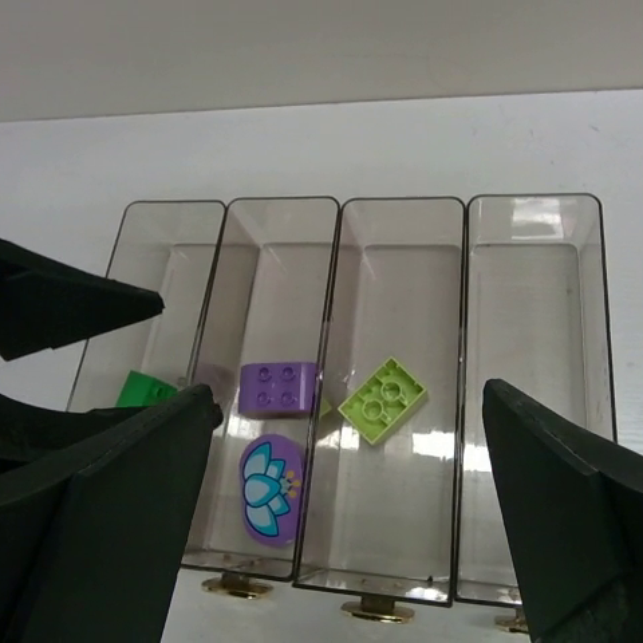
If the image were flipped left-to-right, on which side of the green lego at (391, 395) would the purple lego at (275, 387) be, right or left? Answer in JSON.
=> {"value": "right"}
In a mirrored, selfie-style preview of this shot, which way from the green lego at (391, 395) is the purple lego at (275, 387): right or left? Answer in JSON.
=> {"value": "right"}
